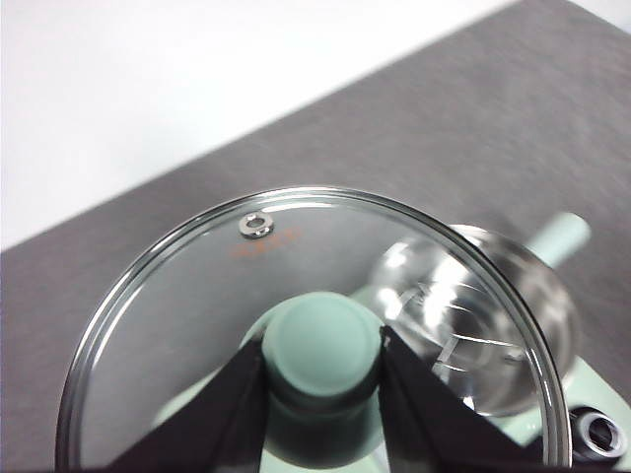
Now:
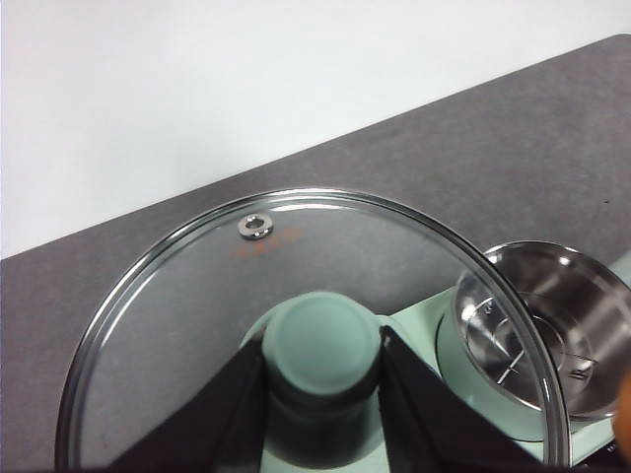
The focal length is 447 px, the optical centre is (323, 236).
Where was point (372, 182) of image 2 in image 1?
[292, 175]
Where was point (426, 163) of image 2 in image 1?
[347, 148]
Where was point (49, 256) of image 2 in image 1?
out of view
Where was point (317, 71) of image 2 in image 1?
[214, 61]
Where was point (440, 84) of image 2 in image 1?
[354, 63]
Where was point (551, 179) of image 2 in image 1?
[474, 153]
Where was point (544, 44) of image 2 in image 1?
[458, 11]
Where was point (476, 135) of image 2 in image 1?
[396, 114]
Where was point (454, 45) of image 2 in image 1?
[362, 21]
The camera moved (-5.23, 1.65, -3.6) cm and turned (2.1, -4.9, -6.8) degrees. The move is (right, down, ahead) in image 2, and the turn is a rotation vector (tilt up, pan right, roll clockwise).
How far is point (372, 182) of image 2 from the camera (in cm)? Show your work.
Same point in image 1: (292, 175)
Lens distortion: small
With the camera's turn undone = (292, 175) rotated by (-2.1, 4.9, 6.8) degrees = (337, 191)
Parallax in x = 337 - 372 = -35 px
Pixels from centre = 337 - 323 = 14 px
Depth = (focal length × move right - pixels from centre × move ahead) / parallax = (447 × (-5.23) - 14 × (-3.6)) / (-35) = (-2337.81 - (-50.4)) / (-35) = -2287.41 / (-35) = 65.4 cm
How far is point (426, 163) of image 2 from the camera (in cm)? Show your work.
Same point in image 1: (347, 148)
Lens distortion: small
With the camera's turn undone = (347, 148) rotated by (-2.1, 4.9, 6.8) degrees = (395, 170)
Parallax in x = 395 - 426 = -31 px
Pixels from centre = 395 - 323 = 72 px
Depth = (focal length × move right - pixels from centre × move ahead) / parallax = (447 × (-5.23) - 72 × (-3.6)) / (-31) = (-2337.81 - (-259.2)) / (-31) = -2078.61 / (-31) = 67.1 cm
